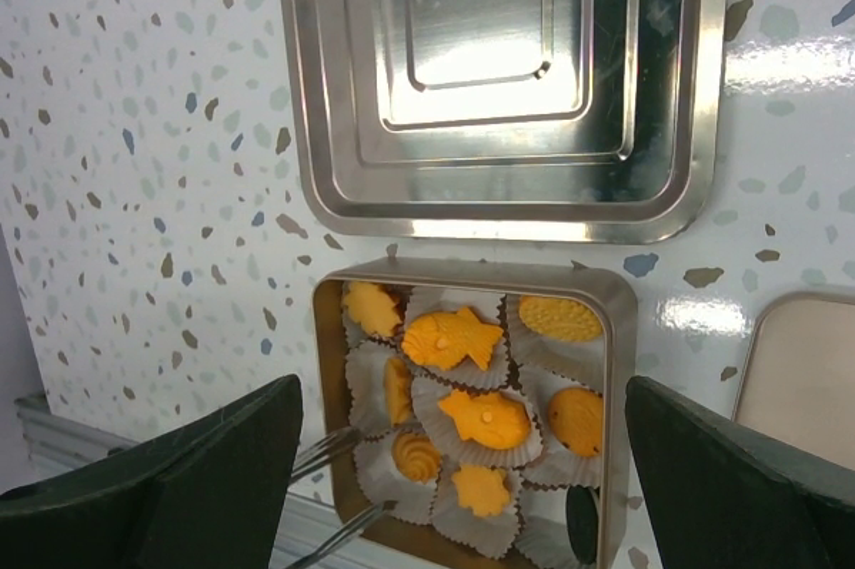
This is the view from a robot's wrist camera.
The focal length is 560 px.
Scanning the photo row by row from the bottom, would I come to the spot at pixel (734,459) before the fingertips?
Yes.
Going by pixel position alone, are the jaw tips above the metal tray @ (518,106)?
No.
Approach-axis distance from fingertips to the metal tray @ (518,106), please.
Roughly 8.2 inches.
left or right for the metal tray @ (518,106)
Confirmed: right.
